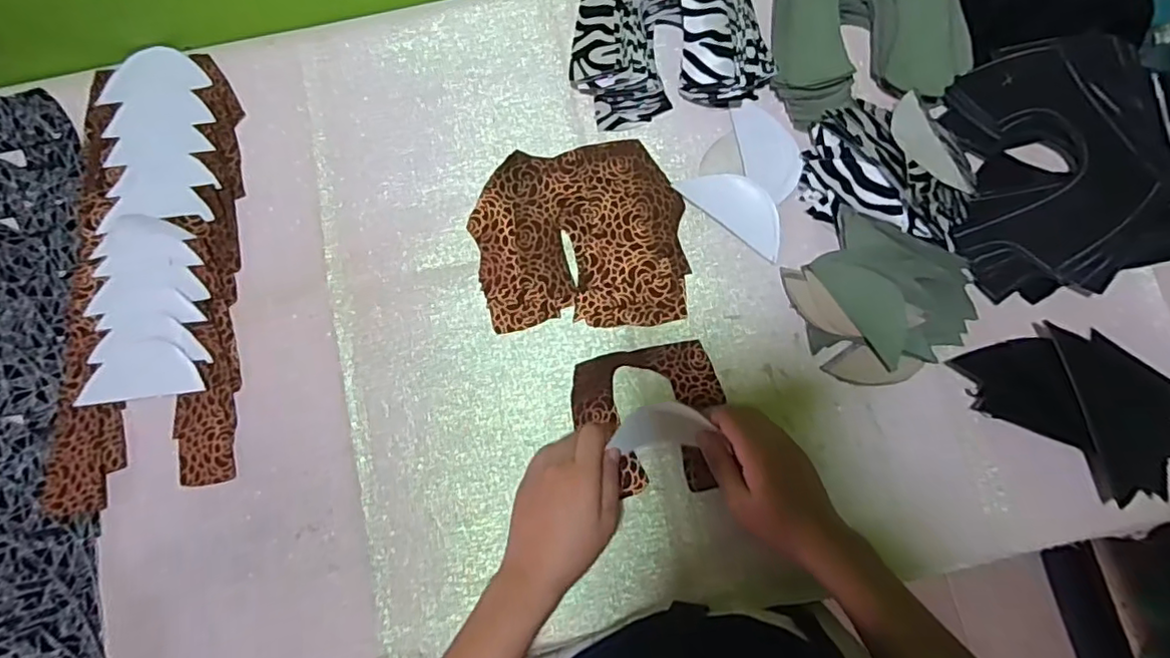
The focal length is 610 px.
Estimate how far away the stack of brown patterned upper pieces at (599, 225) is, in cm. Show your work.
Edges: (466, 225), (680, 225)
True size ≈ 19.3 cm
Size in the image = 680 - 466 = 214 px
Depth = focal length · true size / size in the image = 610 · 19.3 / 214 = 55.0 cm
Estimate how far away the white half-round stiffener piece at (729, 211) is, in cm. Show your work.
Edges: (678, 183), (778, 258)
True size ≈ 11.4 cm
Size in the image = √((778 - 678)² + (258 - 183)²) = 125 px
Depth = focal length · true size / size in the image = 610 · 11.4 / 125 = 55.6 cm
